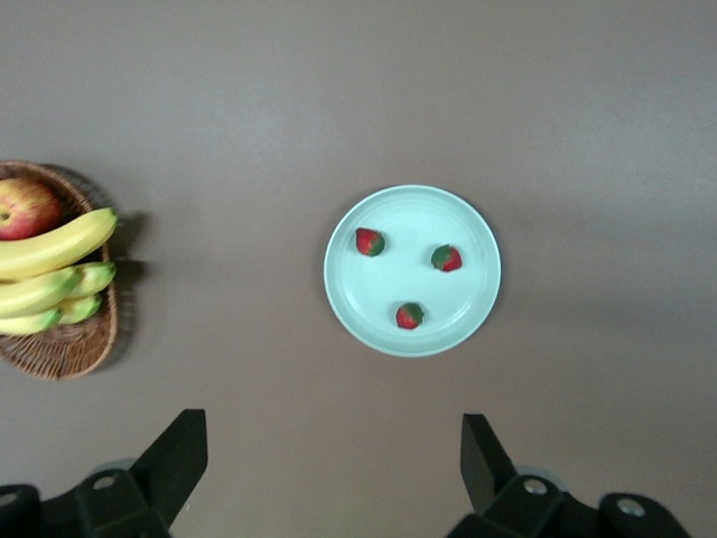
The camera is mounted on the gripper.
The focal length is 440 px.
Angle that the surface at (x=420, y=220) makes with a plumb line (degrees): 86
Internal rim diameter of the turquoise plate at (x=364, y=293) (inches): 7.5
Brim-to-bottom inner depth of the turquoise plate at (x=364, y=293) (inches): 0.9
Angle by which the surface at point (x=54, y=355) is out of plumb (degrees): 61
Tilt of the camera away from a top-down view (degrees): 14
